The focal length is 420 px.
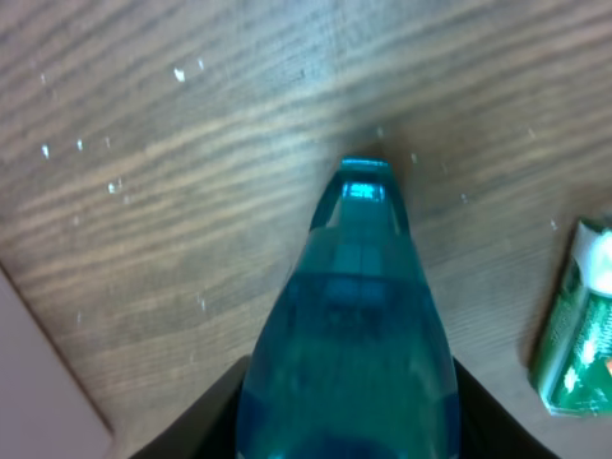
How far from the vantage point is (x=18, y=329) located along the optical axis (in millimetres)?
224

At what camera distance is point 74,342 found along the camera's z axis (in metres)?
0.238

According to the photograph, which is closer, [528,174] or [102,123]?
[528,174]

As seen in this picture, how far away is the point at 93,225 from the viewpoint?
212 millimetres

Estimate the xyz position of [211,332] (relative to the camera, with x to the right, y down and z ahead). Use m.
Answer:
(-0.049, 0.054, 0.223)

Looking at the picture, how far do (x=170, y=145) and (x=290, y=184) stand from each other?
2.23 inches

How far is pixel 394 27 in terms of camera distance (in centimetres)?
16.2

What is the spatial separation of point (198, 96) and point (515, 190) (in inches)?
5.72

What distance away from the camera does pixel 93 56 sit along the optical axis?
0.605 ft

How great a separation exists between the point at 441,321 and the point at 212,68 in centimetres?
15.8

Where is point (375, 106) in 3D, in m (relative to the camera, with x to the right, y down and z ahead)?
(0.030, -0.052, 0.173)

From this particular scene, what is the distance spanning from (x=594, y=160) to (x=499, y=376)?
11.7cm

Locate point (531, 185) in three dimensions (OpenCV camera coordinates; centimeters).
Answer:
(10.0, -1.9, 17.4)

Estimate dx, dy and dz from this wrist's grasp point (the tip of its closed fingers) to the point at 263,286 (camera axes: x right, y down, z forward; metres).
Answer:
(-0.029, -0.006, 0.115)

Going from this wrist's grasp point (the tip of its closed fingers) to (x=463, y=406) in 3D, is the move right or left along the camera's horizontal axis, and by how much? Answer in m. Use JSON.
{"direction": "right", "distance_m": 0.018}

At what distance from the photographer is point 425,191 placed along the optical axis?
182 millimetres

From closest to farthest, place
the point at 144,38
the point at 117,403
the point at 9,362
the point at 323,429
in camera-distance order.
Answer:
the point at 323,429 → the point at 144,38 → the point at 9,362 → the point at 117,403

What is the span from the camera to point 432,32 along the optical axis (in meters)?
0.161

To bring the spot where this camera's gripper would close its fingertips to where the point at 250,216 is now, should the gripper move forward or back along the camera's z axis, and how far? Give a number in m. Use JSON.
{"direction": "forward", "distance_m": 0.104}

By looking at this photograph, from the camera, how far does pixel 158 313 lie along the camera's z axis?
0.734ft

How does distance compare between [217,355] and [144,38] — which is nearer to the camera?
[144,38]

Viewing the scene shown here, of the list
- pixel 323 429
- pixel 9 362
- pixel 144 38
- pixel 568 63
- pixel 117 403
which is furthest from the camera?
pixel 117 403

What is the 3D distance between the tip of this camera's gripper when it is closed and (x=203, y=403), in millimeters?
35

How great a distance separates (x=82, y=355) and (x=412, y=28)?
23.7cm

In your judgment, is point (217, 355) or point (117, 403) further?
point (117, 403)

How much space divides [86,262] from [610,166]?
0.252 m

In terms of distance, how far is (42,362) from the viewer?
0.754ft
